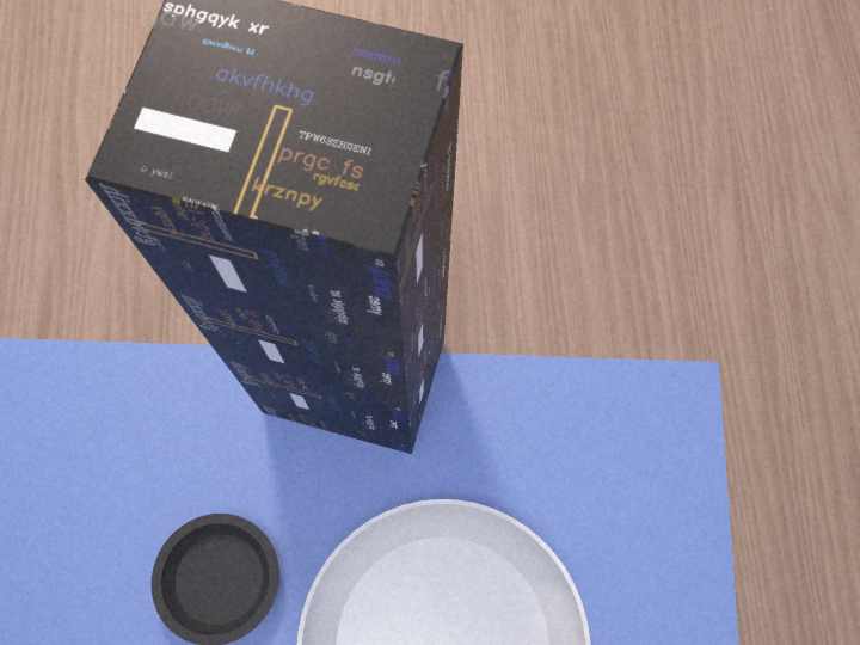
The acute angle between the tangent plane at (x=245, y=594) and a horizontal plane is 0°.
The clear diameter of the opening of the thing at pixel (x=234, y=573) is 0.044 m.
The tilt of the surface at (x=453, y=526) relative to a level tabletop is 47°.
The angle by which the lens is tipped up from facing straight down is 19°.
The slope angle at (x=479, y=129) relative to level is 0°.
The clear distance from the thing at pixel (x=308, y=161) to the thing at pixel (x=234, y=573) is 0.045 m.
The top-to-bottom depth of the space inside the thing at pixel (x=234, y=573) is 0.007 m.
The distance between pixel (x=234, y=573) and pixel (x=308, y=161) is 0.237 m.
